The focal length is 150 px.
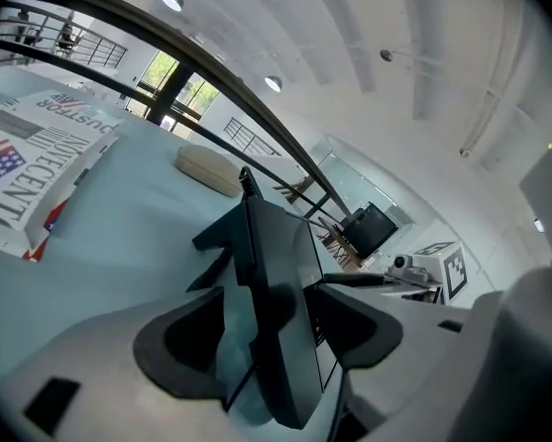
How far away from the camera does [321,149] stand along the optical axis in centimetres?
460.5

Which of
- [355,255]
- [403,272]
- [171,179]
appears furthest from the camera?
[355,255]

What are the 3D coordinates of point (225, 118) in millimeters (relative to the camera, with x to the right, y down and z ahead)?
(-2071, -4227, 5230)

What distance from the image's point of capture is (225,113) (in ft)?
16.70

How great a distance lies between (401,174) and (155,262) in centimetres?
346.3

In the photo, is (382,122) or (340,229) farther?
(382,122)

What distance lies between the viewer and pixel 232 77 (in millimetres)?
385

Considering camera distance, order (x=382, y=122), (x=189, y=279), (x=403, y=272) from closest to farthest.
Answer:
(x=189, y=279), (x=403, y=272), (x=382, y=122)

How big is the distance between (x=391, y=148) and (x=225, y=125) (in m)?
6.04

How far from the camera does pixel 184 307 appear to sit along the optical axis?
0.07m

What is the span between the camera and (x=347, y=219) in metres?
1.64

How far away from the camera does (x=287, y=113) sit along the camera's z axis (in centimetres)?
401.4

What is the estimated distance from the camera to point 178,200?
200 mm

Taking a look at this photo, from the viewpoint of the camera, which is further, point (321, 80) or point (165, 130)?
point (321, 80)

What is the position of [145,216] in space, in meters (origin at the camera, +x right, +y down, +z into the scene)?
(-0.150, -0.004, 0.139)

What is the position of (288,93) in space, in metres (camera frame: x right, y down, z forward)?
(0.449, -4.187, 4.002)

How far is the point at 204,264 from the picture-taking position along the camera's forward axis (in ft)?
0.52

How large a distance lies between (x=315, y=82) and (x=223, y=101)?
357.2 cm

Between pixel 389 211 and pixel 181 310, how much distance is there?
16.933 ft

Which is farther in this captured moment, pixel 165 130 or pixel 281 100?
pixel 281 100

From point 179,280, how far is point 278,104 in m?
5.67

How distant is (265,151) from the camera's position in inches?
176.52

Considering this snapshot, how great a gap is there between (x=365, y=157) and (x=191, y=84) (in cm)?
640.2
